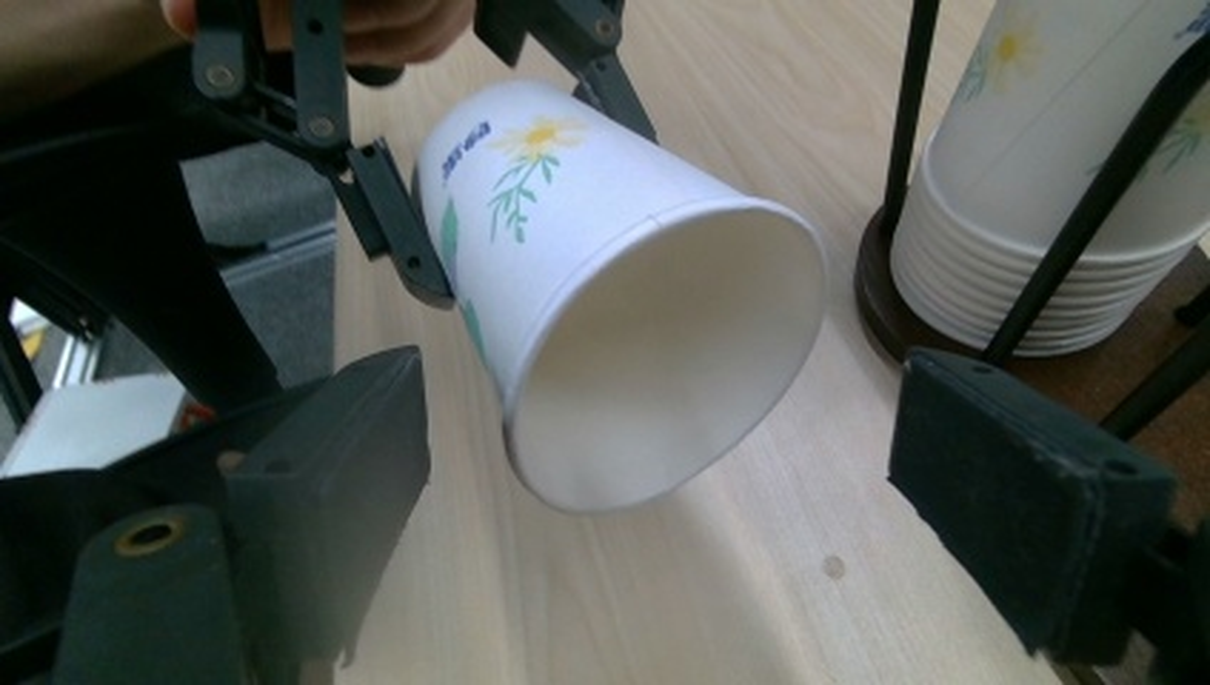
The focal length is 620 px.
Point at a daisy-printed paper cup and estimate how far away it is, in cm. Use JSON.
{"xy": [557, 249], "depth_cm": 9.0}
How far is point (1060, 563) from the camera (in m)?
0.064
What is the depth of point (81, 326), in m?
1.315
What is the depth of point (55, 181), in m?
0.309
